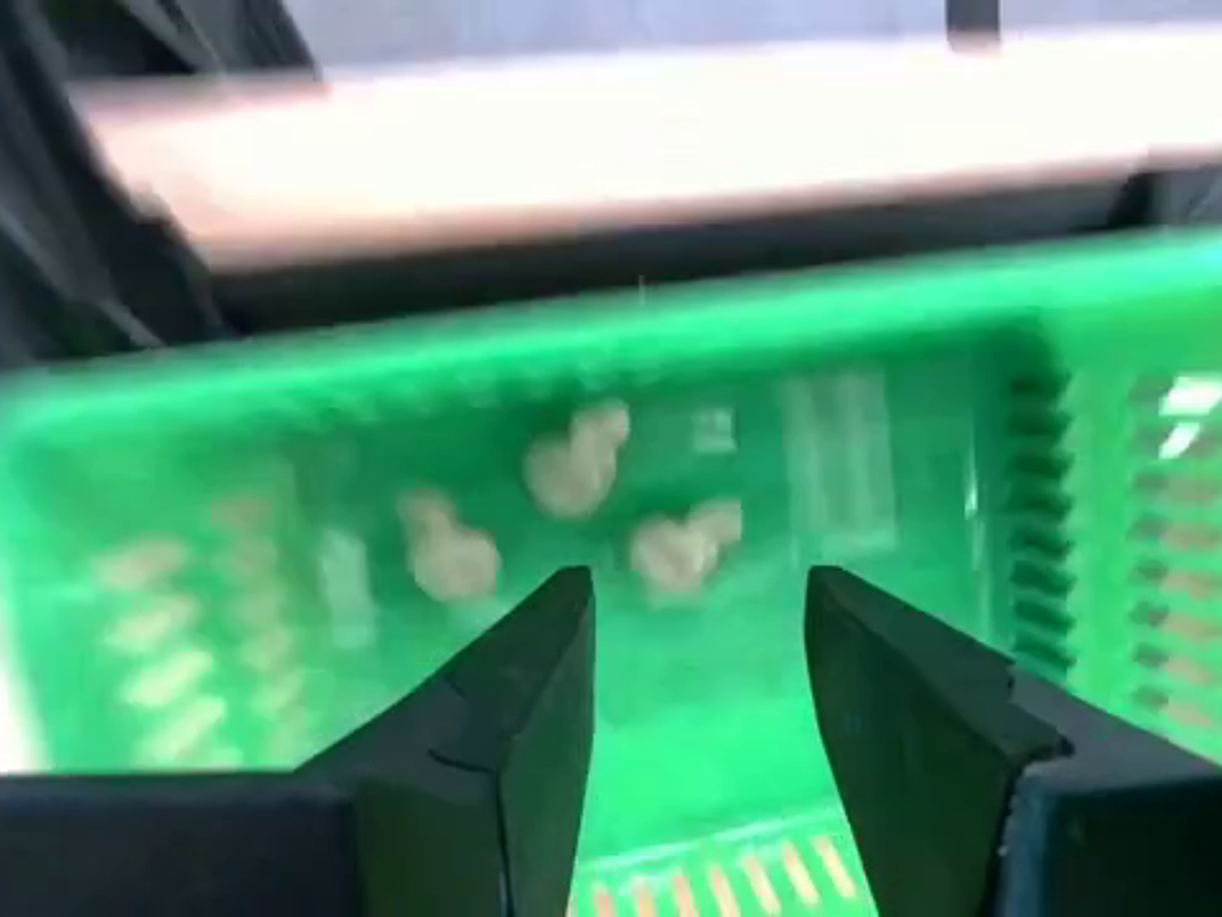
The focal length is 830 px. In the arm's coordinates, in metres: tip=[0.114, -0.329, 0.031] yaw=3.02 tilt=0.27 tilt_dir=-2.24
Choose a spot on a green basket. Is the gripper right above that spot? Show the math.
Green basket: pixel (645, 485)
Spot straight below the gripper: (673, 546)
Gap right in the image ≈ -0.004 m
Gap up in the image ≈ 0.010 m
Image right, in the arm's axes = (cos(yaw), sin(yaw)) = (cos(3.02), sin(3.02)) = (-0.993, 0.121)
Image up, in the arm's axes = (-sin(yaw), cos(yaw)) = (-0.121, -0.993)
Move = gap right · image right + gap up · image up = -0.004 · (-0.993, 0.121) + 0.010 · (-0.121, -0.993) = (0.003, -0.010) m
Target = tip + move = (0.114, -0.329) + (0.003, -0.010) = (0.117, -0.339) m
Length of the move = √(0.003² + (-0.010)²) = 0.010 m
Lined up (within 0.02 m)? 0.010 < 0.02, so yes
